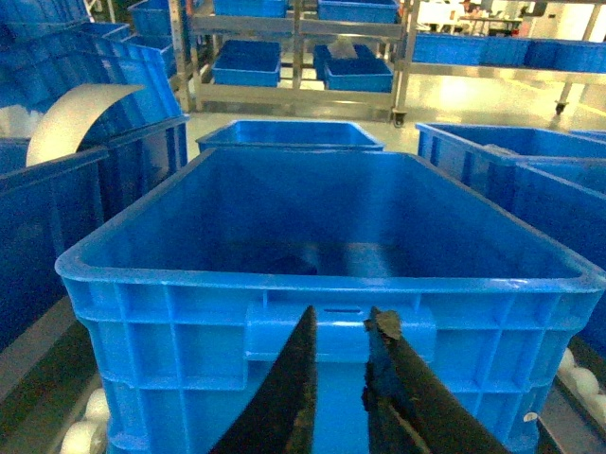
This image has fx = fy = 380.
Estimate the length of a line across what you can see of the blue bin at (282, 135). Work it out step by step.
True size ~ 33.2 cm
Edge pixels: (203, 136), (369, 134)
Size in the image = sqrt((369 - 203)**2 + (136 - 134)**2) = 166 px
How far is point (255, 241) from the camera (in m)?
0.631
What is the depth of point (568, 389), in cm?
37.4
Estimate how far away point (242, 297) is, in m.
0.205
